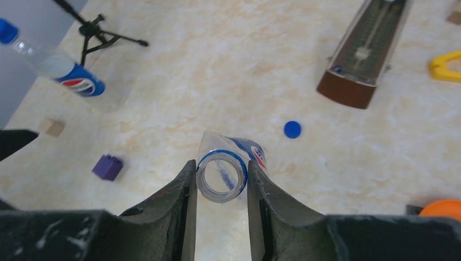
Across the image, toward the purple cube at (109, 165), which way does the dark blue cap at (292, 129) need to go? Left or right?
left
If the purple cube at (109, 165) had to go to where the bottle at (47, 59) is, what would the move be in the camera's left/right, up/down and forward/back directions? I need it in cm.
left: 5.8, up: 17.7, back: 7.9
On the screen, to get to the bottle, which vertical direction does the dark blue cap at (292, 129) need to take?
up
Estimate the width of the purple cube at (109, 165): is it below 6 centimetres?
yes
